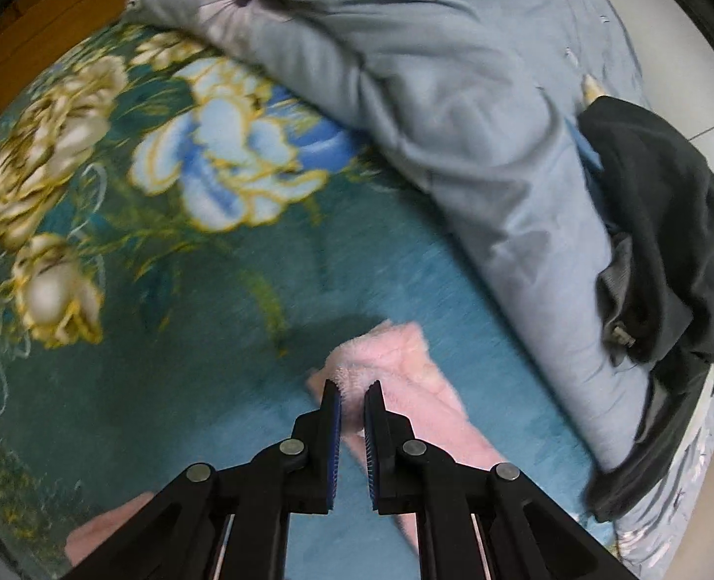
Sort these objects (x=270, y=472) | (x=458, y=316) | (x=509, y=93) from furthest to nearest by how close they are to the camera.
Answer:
(x=458, y=316) → (x=509, y=93) → (x=270, y=472)

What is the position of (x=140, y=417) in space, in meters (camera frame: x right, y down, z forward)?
(-0.143, 0.084, 0.151)

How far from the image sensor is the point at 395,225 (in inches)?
8.32

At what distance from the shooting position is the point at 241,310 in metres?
0.181

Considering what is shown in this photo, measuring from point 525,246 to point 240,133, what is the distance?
21.7 centimetres

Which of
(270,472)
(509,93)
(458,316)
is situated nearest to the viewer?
(270,472)

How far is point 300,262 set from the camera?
0.194 metres

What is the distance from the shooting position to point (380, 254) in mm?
206

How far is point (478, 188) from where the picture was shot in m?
0.174

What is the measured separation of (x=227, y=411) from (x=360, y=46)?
25.5cm

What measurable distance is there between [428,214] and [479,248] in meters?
0.048

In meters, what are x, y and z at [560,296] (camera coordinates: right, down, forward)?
(0.145, 0.003, 0.181)

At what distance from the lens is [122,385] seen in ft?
0.498

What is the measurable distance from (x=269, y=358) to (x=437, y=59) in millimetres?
223

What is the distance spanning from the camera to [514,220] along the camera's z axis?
6.68 inches

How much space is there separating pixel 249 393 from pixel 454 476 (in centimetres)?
14.6

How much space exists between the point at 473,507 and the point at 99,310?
23.4cm

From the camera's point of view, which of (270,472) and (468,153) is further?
(468,153)

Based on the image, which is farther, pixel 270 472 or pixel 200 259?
pixel 200 259

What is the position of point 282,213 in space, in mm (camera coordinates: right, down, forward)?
(-50, -52, 196)

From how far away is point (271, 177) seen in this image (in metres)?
0.197

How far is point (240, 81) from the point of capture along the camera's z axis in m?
0.197

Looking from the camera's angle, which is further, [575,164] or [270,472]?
[575,164]
